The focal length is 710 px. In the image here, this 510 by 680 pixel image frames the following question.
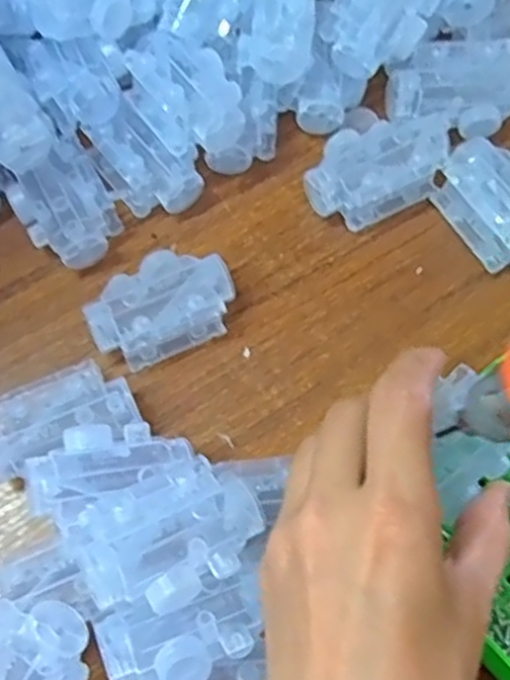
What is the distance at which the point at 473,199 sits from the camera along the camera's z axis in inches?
14.15

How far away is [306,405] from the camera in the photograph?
0.343 m

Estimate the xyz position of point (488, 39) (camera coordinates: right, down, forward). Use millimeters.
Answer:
(120, -155, 395)

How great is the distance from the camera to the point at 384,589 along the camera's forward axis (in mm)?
211

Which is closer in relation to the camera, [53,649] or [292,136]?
[53,649]

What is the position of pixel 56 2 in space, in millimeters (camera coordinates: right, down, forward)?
(-92, -156, 330)

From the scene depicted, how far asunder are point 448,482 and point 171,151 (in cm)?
20.2

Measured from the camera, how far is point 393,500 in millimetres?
216

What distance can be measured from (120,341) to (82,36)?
5.90 inches

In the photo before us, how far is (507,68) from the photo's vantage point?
0.388m

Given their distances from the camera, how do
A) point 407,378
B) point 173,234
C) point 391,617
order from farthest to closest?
point 173,234
point 407,378
point 391,617

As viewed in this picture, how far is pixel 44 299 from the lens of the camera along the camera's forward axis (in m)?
0.356

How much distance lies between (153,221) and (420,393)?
7.51 inches

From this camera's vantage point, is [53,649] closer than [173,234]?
Yes

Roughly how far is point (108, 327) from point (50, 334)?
0.041 m

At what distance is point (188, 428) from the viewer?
0.333m

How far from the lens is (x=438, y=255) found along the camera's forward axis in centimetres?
37.5

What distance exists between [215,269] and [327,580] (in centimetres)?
16.8

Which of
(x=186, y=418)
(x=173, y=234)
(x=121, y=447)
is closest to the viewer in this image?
(x=121, y=447)

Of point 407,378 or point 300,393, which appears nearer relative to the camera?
point 407,378

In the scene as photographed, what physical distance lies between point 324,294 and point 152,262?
88 mm

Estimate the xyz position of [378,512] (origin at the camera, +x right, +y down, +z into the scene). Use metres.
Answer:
(0.036, 0.052, 0.215)

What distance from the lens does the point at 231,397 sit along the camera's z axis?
0.344 meters
